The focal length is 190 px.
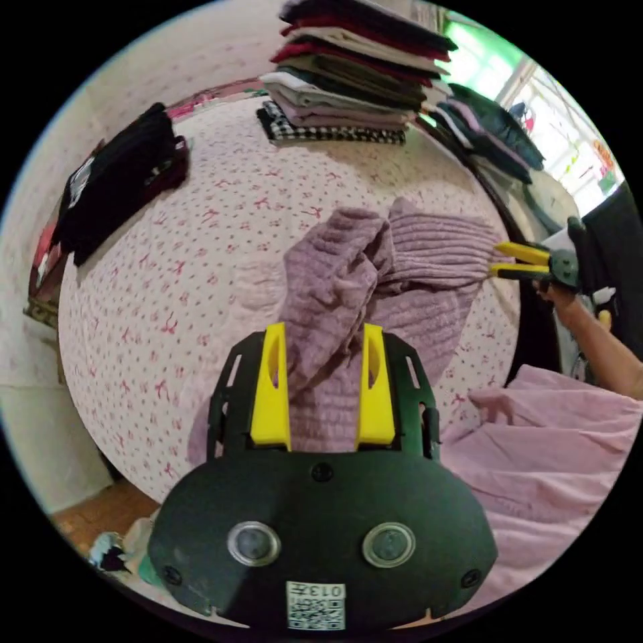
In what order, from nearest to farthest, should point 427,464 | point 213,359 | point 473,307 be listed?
1. point 427,464
2. point 213,359
3. point 473,307

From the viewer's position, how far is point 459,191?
1.084 ft

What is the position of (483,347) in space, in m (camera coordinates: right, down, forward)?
(0.266, 0.035, 0.248)

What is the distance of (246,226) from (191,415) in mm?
269

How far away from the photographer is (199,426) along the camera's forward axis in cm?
18.2

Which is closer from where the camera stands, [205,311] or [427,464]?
[427,464]

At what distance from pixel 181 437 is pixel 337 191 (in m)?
0.44

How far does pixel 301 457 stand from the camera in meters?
0.05

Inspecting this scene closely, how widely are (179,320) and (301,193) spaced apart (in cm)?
26.7

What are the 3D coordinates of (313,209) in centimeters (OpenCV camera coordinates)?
(-1.7, -18.0, 26.0)

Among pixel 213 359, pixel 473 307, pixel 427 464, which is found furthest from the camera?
pixel 473 307

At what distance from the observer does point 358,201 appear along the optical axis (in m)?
0.28

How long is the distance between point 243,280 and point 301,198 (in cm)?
16.9

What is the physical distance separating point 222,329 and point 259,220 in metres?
0.17

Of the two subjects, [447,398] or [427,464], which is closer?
[427,464]

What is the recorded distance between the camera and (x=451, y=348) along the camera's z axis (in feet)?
0.78

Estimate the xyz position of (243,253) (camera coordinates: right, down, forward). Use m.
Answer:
(-0.108, -0.098, 0.230)

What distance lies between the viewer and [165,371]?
0.612 feet

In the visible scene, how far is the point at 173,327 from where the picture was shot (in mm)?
202

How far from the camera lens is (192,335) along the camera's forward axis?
7.94 inches

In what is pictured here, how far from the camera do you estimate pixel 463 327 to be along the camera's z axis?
0.25m

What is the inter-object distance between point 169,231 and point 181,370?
24.1 centimetres

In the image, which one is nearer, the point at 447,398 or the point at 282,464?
the point at 282,464
